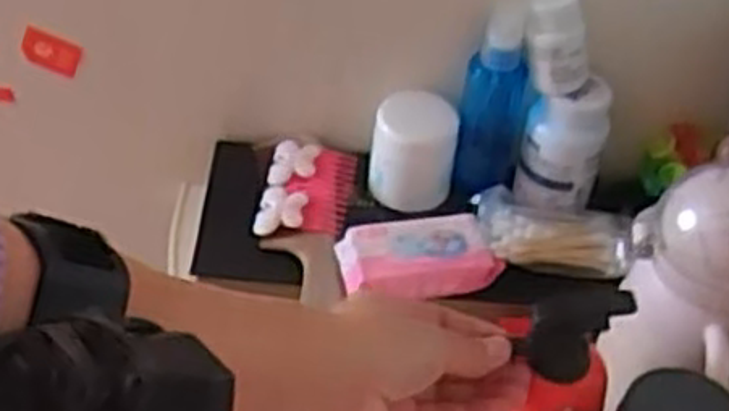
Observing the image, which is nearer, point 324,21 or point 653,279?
point 653,279

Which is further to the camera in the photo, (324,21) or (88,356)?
(324,21)

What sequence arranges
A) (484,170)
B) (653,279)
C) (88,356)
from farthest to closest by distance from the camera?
(484,170) > (653,279) > (88,356)

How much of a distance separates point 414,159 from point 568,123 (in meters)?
0.096

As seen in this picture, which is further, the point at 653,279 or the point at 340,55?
the point at 340,55

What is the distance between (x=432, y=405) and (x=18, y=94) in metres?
0.380

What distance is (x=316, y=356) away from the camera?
41.6cm

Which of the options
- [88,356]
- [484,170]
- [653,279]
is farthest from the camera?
[484,170]

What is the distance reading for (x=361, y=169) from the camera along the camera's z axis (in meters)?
0.746

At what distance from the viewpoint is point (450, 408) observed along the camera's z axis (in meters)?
0.533

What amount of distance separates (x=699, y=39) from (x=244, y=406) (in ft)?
1.371

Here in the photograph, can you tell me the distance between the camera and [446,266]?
650mm

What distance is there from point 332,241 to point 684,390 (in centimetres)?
22.9

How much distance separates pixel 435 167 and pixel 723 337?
0.699ft

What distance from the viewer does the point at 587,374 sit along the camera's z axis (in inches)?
21.30

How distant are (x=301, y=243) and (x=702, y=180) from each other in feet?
0.786

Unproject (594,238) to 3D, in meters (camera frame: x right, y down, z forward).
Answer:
(0.137, 0.020, 0.667)

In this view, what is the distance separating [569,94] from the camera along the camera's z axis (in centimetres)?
66.7

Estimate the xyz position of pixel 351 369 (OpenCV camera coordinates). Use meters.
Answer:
(-0.005, 0.064, 0.429)

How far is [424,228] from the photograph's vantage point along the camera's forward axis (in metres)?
0.671

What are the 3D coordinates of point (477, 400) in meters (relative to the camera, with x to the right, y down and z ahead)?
(0.054, 0.093, 0.531)

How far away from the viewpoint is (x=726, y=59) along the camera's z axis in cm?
69.8

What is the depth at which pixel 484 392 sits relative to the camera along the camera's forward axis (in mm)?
533
